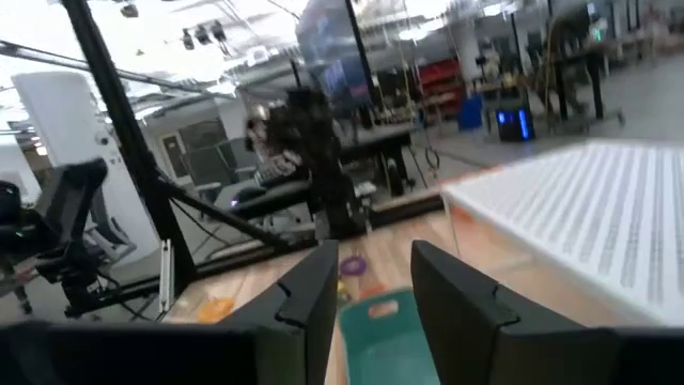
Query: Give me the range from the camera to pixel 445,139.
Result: approximately 5542 mm
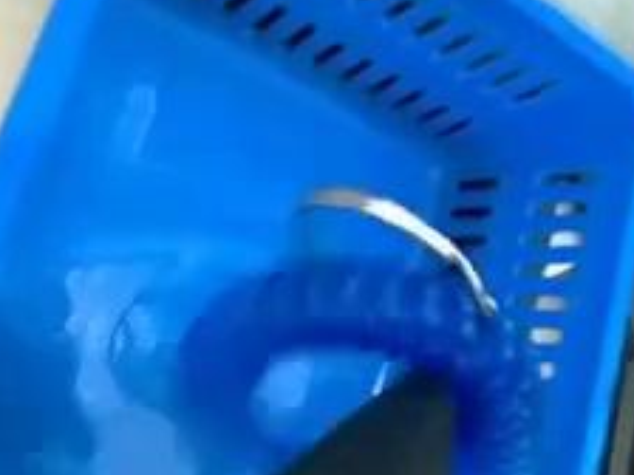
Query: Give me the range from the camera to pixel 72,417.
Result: approximately 173 mm
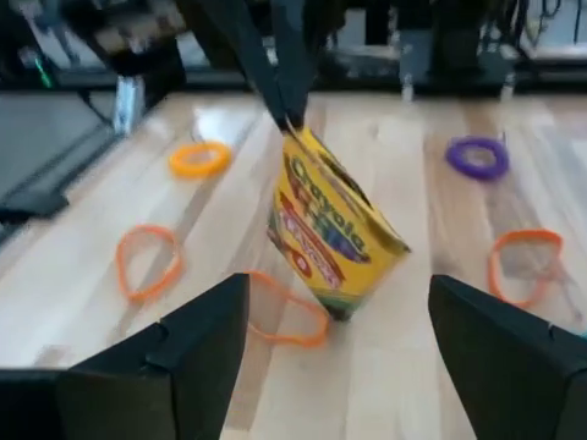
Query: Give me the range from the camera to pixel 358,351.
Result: approximately 214 mm
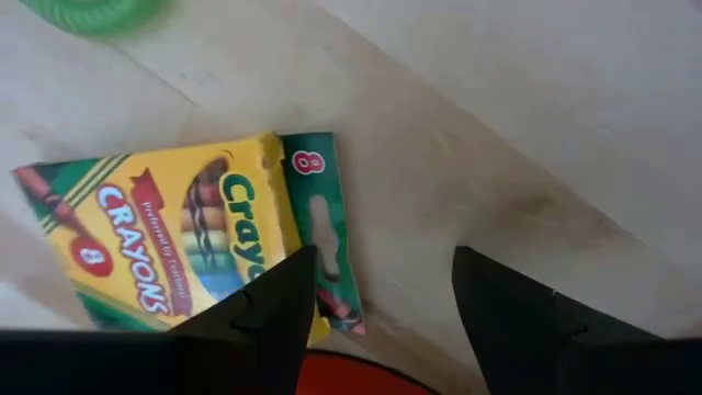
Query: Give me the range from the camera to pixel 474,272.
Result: approximately 88 mm
